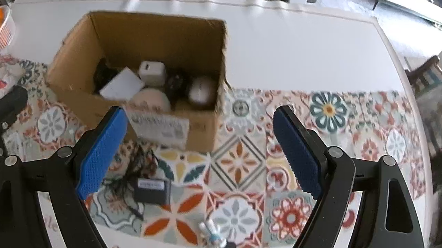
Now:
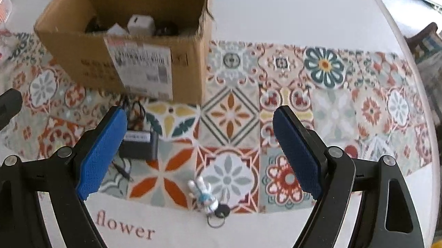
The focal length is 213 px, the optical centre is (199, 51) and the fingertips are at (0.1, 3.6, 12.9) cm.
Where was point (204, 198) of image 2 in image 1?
[214, 238]
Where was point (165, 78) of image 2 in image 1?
[181, 136]
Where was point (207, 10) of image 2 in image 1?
[225, 79]
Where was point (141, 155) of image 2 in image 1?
[155, 200]
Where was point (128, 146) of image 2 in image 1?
[142, 192]
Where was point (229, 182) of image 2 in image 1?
[236, 223]
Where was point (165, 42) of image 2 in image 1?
[185, 114]
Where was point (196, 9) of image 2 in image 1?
[211, 62]
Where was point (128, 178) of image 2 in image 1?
[141, 219]
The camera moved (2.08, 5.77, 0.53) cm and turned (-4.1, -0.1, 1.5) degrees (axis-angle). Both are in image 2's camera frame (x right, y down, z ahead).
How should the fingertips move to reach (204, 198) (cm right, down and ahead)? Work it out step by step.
In image 1: (214, 238)
Lens distortion: too large to triangulate
Depth by eye ≈ 22.0 cm
Right of the camera ≈ 0.6 cm
Down from the camera ≈ 18.4 cm
From the fingertips = (right, down, depth) − fingertips = (0.6, 18.4, 22.0) − (0.1, 3.6, 12.9) = (0.5, 14.8, 9.1) cm
Would the fingertips close on that exact spot? no
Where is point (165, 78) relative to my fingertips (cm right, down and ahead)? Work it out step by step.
In image 1: (181, 136)
Lens distortion: too large to triangulate
Depth by eye ≈ 25.4 cm
Right of the camera = (x − centre x) × depth / focal length = (165 − 199) × 25.4 / 213 = -4.1 cm
Down from the camera = (y − centre y) × depth / focal length = (78 − 51) × 25.4 / 213 = 3.2 cm
From the fingertips = (right, down, depth) − fingertips = (-4.1, 3.2, 25.4) − (0.1, 3.6, 12.9) = (-4.2, -0.4, 12.5) cm
Would the fingertips close on that exact spot? no
